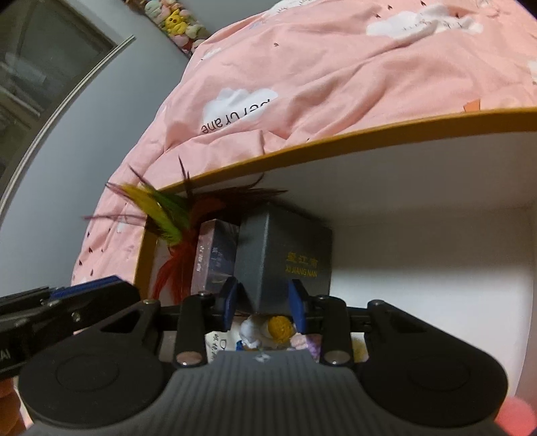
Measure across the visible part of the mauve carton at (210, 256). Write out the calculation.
Real size ≈ 2.8 cm
Edge pixels: (195, 255), (234, 260)
Size in pixels = sqrt((234 - 195)^2 + (260 - 255)^2) = 39 px
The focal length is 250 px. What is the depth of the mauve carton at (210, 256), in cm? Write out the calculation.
Depth = focal length * real size / size in pixels = 250 * 2.8 / 39 = 17.9 cm
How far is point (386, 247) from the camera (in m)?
0.177
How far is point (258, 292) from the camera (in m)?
0.144
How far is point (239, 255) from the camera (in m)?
0.166
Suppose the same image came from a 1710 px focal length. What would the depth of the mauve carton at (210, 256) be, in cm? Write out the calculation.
Depth = focal length * real size / size in pixels = 1710 * 2.8 / 39 = 122.8 cm
